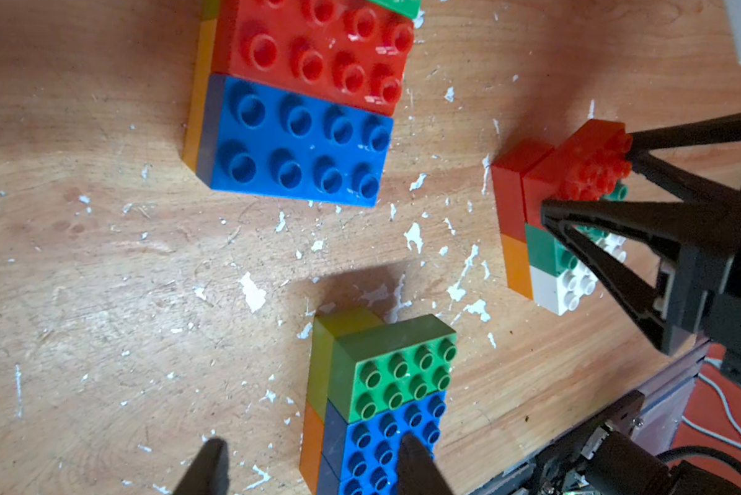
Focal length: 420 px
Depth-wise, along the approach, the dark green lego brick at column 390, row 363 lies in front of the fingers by 8.3 centimetres.
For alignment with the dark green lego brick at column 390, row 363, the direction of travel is right.
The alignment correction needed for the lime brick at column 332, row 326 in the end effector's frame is 1.1 centimetres right and 4.9 centimetres down.
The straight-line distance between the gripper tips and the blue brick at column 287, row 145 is 8.4 centimetres.
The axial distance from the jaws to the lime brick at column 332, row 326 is 10.3 centimetres.
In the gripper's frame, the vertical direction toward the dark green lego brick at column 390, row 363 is down.
